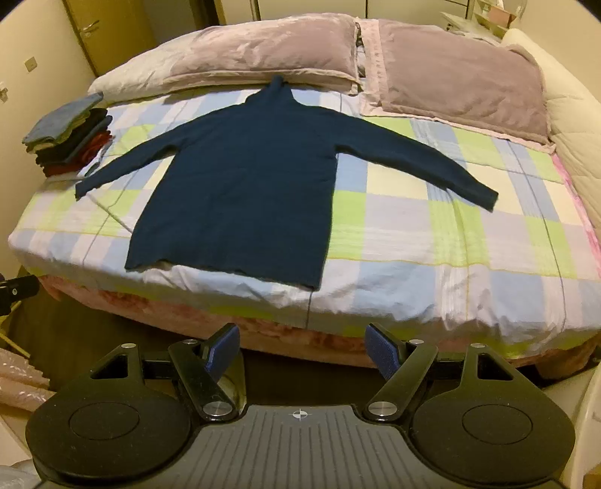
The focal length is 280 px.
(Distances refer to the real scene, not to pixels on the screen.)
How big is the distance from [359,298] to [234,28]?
1.182 metres

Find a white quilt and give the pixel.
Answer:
[574,131]

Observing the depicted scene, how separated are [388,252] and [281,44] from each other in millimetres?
816

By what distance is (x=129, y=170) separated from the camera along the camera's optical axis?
702 millimetres

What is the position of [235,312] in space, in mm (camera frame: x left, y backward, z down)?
(127, -540, 105)

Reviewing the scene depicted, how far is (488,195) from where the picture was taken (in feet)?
1.781

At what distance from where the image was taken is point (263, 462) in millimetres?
41

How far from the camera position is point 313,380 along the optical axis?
0.888 meters

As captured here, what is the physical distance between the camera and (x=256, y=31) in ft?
2.598

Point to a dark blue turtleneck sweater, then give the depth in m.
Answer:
[240, 187], 0.598 m

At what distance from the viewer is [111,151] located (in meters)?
0.782

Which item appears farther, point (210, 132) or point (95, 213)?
point (210, 132)

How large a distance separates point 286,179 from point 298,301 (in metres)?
0.281

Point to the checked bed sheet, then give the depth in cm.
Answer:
(413,233), 51.3 cm

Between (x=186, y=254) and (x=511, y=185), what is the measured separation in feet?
2.675

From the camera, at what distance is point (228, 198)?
1.911ft

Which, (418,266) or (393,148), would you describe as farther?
(393,148)

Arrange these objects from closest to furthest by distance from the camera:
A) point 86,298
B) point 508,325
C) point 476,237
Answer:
point 508,325
point 476,237
point 86,298

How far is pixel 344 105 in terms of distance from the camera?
0.771 metres

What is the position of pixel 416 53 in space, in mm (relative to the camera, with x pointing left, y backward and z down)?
(-388, -683, -683)
